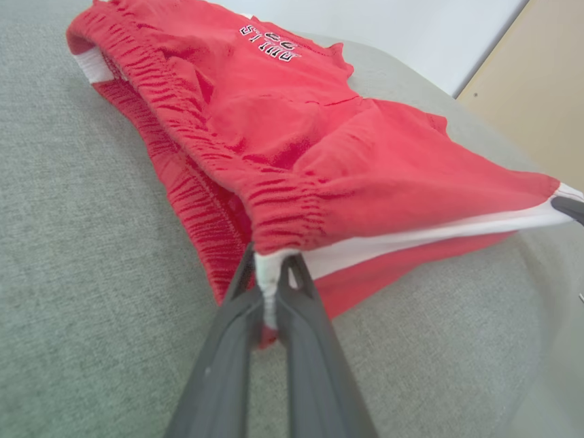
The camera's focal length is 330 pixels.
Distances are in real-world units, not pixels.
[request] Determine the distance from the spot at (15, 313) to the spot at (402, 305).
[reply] 180 mm
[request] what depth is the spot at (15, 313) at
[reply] 99 mm
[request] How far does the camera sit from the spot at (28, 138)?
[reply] 145 mm
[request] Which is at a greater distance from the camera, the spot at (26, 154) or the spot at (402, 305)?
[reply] the spot at (402, 305)
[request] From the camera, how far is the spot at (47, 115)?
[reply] 159 mm
